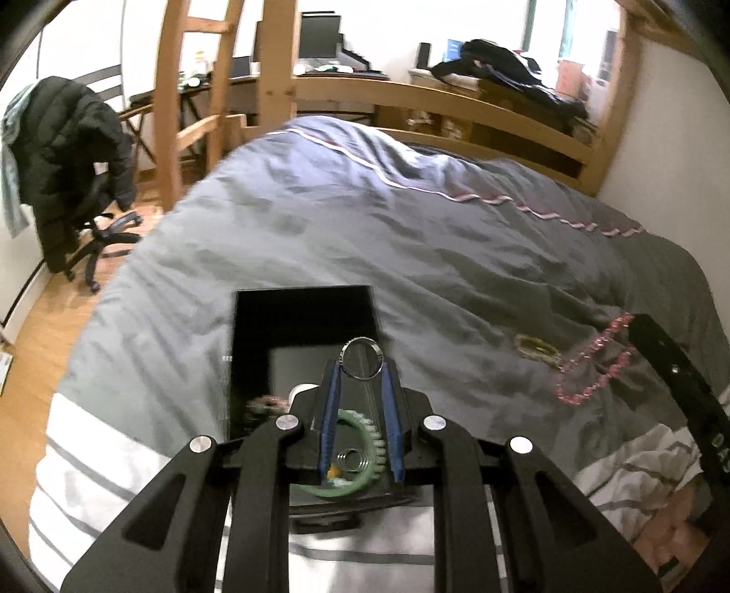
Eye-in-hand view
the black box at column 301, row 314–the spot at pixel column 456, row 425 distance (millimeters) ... 192
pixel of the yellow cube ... Not found
